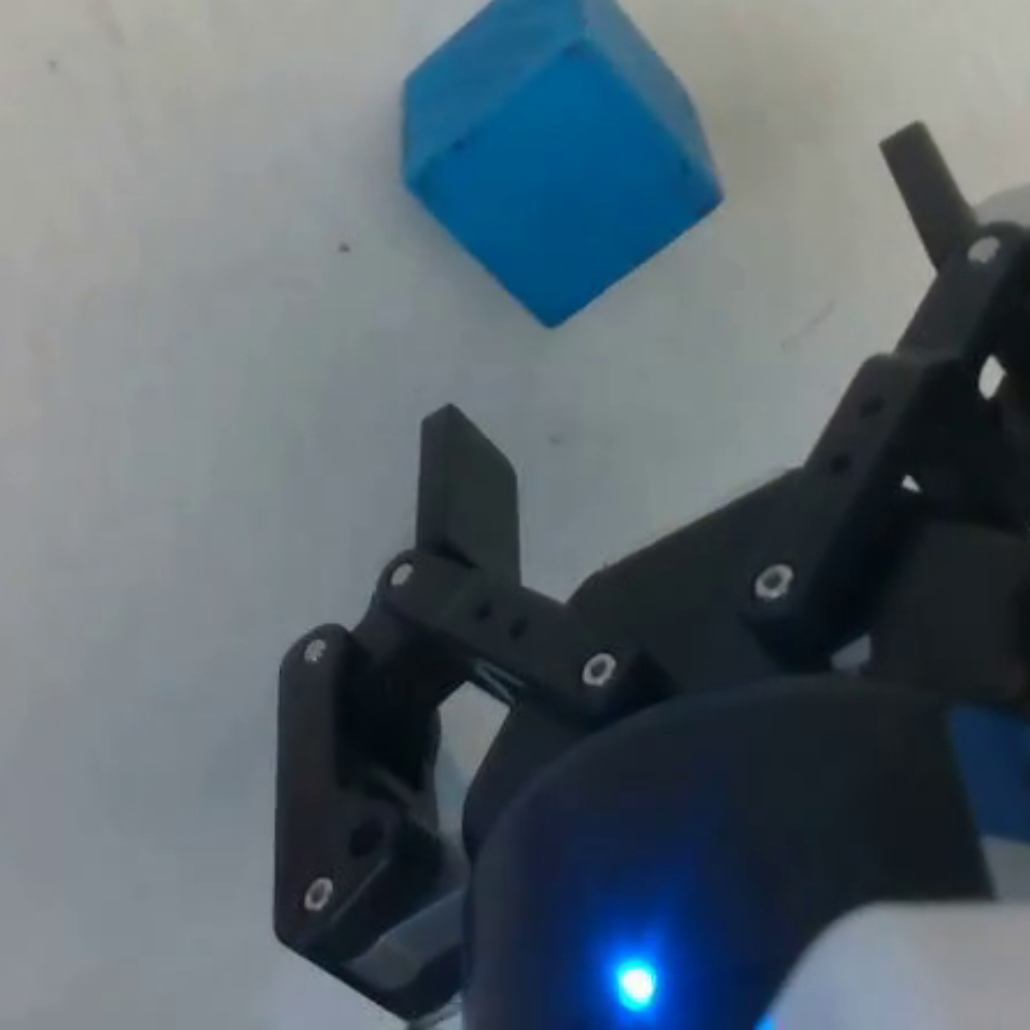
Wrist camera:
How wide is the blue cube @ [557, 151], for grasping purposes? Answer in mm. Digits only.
62

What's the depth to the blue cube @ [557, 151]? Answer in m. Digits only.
0.286

